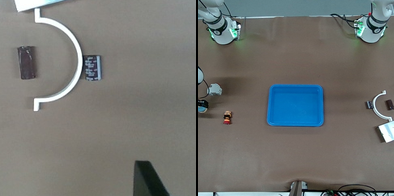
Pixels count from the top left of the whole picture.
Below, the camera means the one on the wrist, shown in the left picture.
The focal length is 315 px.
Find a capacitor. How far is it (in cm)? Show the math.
Location: (92, 67)
Edges: (92, 55), (92, 80)
Apparent size = 80 - 55 = 25 px
Physical size ≈ 4.9 cm
Depth = focal length × physical size / apparent size = 315 × 4.9 / 25 = 61.7 cm
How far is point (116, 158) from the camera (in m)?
0.65
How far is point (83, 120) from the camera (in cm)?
63.9
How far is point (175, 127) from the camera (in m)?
0.64
